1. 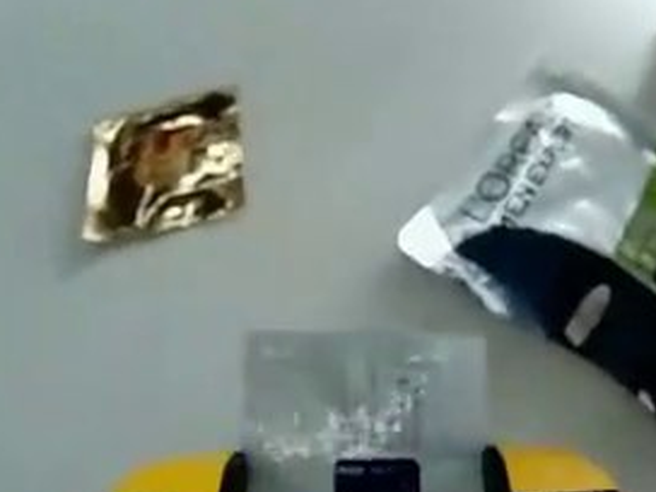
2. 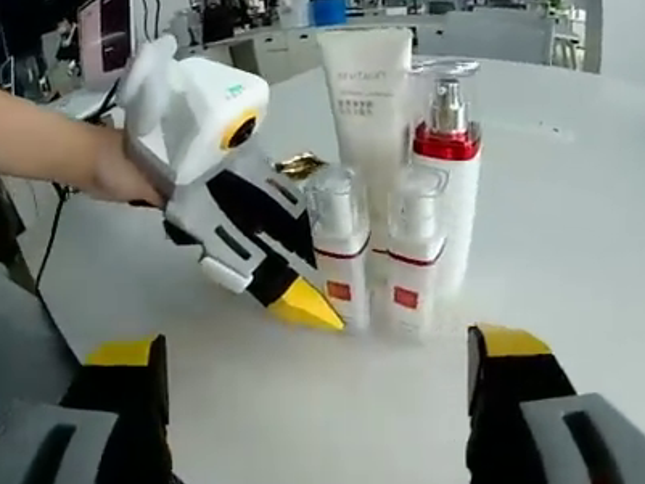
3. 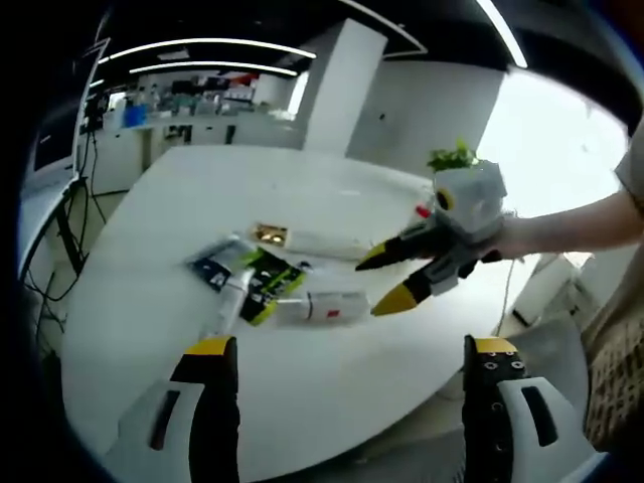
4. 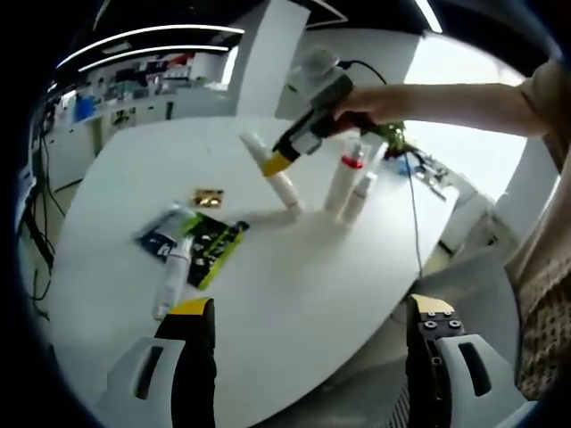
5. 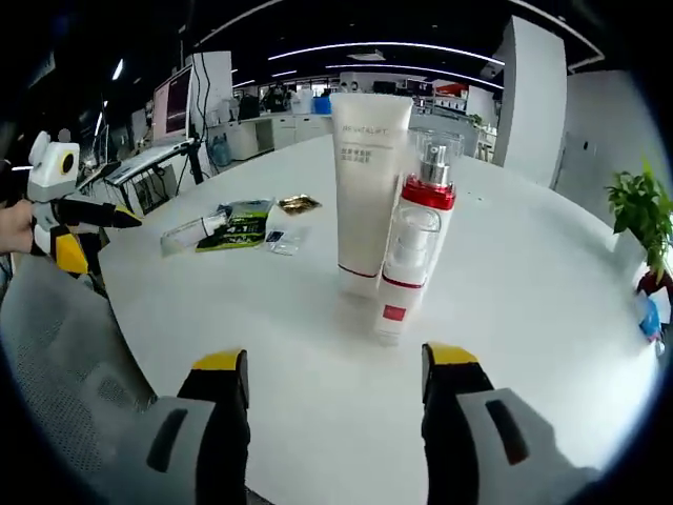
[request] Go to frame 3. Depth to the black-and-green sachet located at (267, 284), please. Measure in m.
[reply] The distance from the camera to the black-and-green sachet located at (267, 284) is 0.278 m.
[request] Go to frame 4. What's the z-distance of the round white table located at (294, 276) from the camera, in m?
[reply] From the lens, the round white table located at (294, 276) is about 0.255 m away.
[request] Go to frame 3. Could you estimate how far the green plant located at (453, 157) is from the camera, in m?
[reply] Looking through the camera, the green plant located at (453, 157) is about 0.907 m away.
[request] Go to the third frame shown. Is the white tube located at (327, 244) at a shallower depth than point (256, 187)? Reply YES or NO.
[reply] YES
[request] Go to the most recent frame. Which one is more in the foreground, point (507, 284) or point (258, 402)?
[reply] Of point (507, 284) and point (258, 402), the shallower in depth is point (258, 402).
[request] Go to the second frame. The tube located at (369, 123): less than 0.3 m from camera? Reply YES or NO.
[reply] YES
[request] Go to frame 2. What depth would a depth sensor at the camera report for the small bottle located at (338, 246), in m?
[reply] The distance from the camera to the small bottle located at (338, 246) is 0.178 m.
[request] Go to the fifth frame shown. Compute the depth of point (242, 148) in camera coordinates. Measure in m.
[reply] The depth of point (242, 148) is 3.135 m.
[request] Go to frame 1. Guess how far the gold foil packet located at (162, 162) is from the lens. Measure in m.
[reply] The distance from the camera to the gold foil packet located at (162, 162) is 0.189 m.
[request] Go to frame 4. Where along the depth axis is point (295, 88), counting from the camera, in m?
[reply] Along the camera's viewing axis, point (295, 88) is 0.201 m out.
